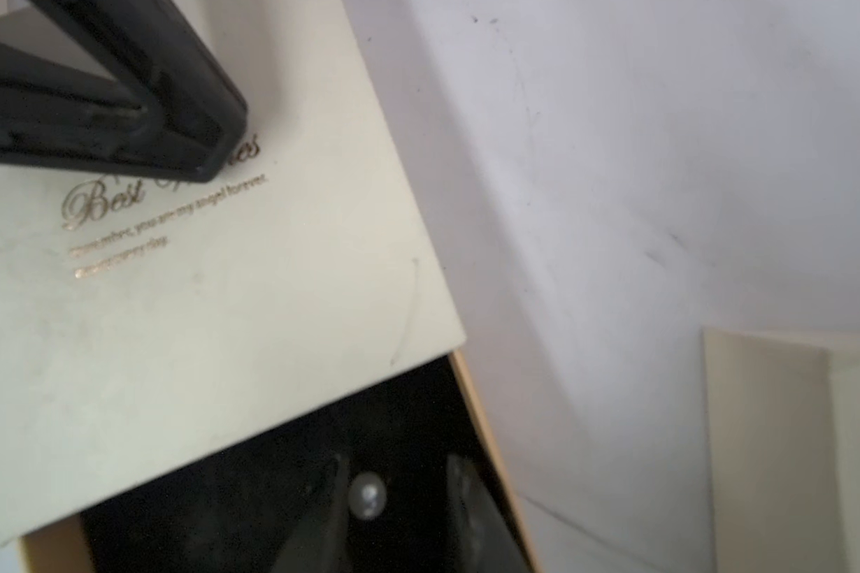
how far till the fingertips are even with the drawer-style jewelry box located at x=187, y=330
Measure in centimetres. ~0.9cm
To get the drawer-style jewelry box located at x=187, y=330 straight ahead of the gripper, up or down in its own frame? up
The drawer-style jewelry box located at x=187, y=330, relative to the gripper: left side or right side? left
